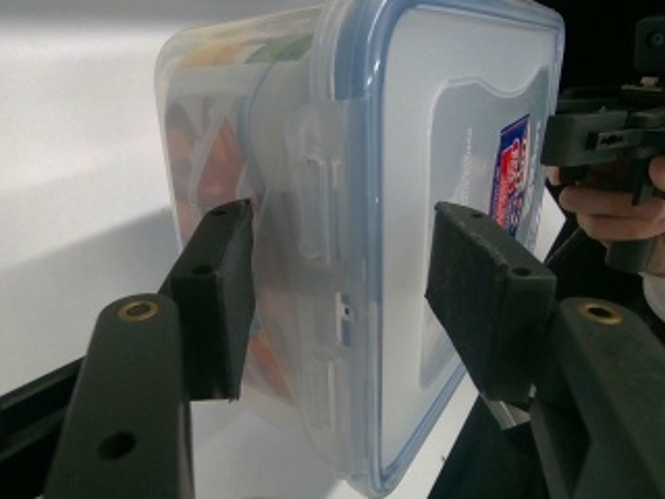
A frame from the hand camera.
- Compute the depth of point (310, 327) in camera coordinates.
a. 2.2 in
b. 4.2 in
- b
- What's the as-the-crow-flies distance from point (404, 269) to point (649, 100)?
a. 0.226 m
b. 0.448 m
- a
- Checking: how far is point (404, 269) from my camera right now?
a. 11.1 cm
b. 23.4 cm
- a
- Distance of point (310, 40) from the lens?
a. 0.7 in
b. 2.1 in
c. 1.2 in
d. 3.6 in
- d
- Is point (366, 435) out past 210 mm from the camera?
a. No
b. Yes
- a
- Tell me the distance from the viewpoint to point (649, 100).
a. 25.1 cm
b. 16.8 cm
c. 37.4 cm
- a
